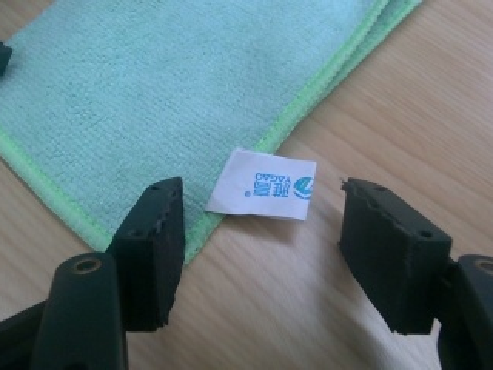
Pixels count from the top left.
The width of the small white label at <264, 187> is 0.03 metres.
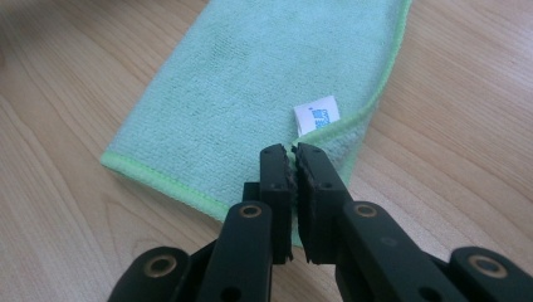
The width of the white tag at <317, 113> is 0.02 metres.
